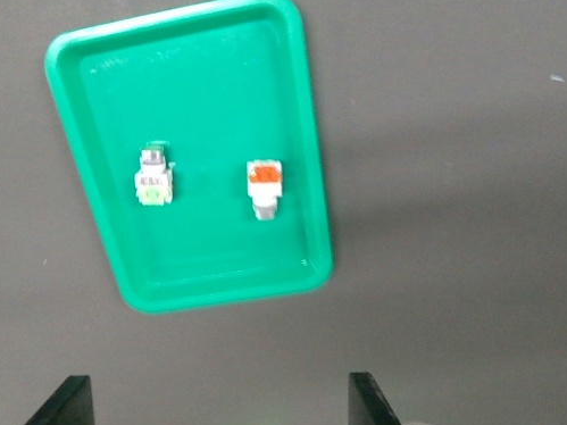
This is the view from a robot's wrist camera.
Can you estimate how wide the green tray actually is? In meters, please.
0.268 m
Depth of the green tray from the viewer? In meters, please.
0.477 m
